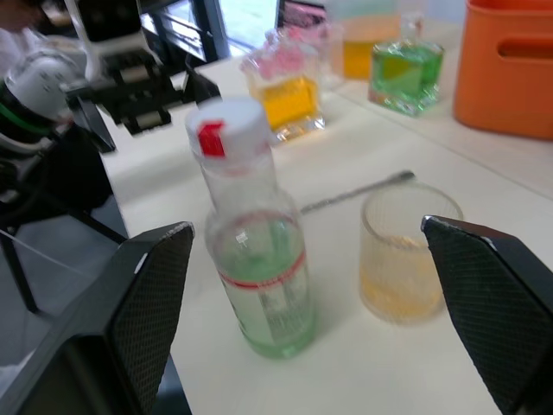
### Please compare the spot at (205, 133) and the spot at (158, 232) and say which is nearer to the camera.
spot at (158, 232)

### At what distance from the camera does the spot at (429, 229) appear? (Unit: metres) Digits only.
0.100

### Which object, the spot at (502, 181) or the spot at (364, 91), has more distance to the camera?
spot at (364, 91)

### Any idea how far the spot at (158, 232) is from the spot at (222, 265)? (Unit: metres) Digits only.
0.117

